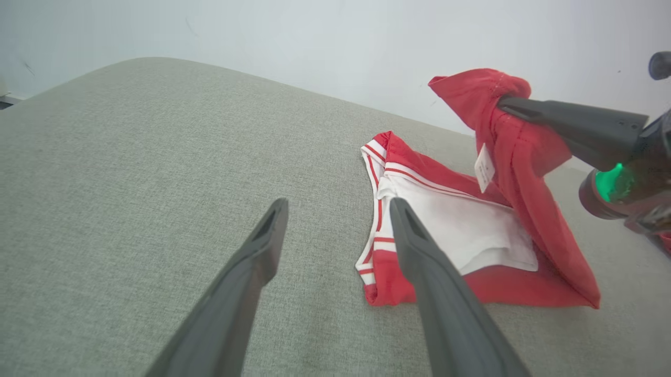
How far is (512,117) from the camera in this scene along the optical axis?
17.8 centimetres

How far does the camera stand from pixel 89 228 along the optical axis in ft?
0.59

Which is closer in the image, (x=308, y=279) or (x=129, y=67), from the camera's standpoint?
(x=308, y=279)

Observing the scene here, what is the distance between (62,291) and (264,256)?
167 millimetres

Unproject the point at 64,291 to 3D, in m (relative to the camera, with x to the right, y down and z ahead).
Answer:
(-0.168, 0.059, 0.147)

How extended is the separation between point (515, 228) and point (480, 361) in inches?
9.56

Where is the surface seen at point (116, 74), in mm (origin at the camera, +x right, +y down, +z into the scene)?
(-315, -177, 350)

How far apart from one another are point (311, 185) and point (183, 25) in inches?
22.13

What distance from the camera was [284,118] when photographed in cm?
33.6

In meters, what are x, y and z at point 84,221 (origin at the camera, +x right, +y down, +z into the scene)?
(-0.186, 0.018, 0.180)

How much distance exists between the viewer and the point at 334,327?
0.585ft

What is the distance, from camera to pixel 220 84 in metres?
0.38

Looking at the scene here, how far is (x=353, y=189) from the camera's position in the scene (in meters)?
0.26

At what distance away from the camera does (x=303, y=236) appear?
0.22 meters

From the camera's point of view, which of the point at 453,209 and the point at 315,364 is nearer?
the point at 315,364

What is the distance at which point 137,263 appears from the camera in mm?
172

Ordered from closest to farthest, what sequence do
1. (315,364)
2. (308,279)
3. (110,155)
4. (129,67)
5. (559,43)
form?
(315,364) < (308,279) < (110,155) < (129,67) < (559,43)

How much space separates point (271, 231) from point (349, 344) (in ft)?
0.43

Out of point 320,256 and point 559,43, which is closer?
point 320,256

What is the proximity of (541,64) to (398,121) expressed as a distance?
39.9cm

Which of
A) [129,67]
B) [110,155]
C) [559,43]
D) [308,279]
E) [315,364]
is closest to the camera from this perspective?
[315,364]

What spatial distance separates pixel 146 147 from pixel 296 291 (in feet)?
0.67

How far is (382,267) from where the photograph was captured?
19.6 cm
